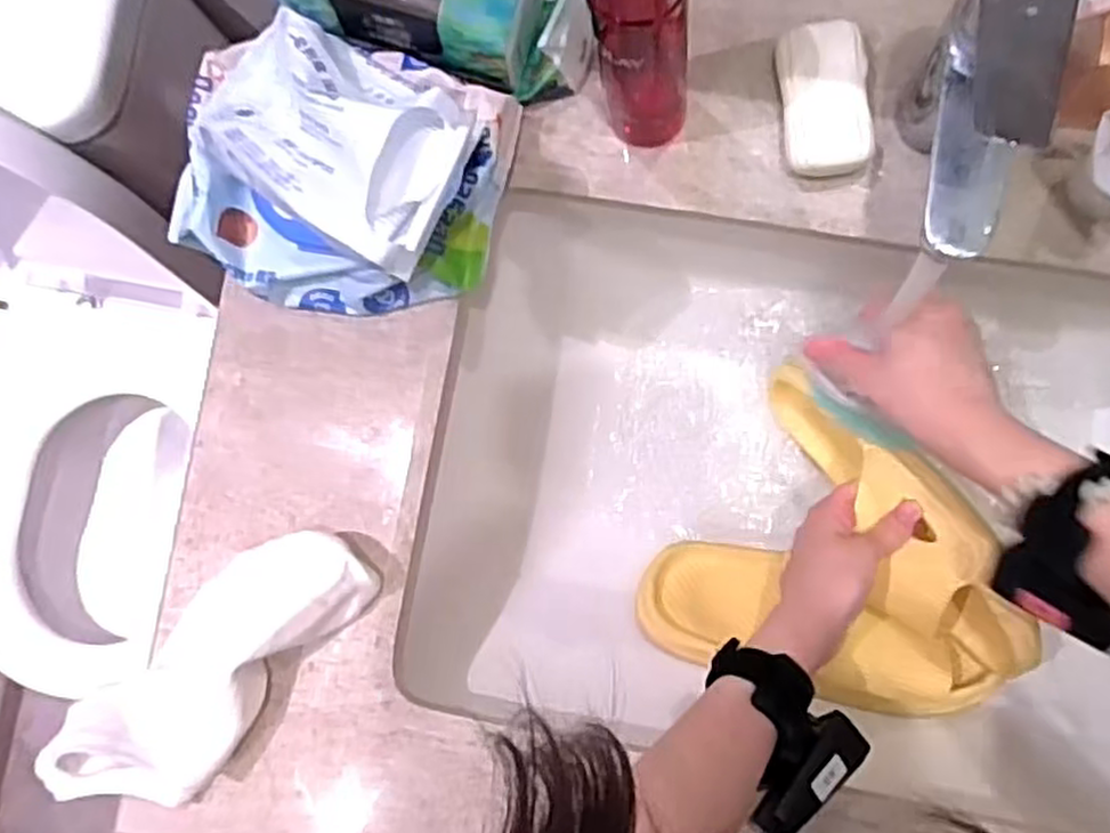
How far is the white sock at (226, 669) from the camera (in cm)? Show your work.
Edge pixels: (60, 801), (348, 541)
True size ≈ 21.3 cm
Size in the image = √((348 − 60)² + (801 − 541)²) = 388 px
Focal length ≈ 820 px
Depth = focal length × true size / size in the image = 820 × 21.3 / 388 = 45.0 cm
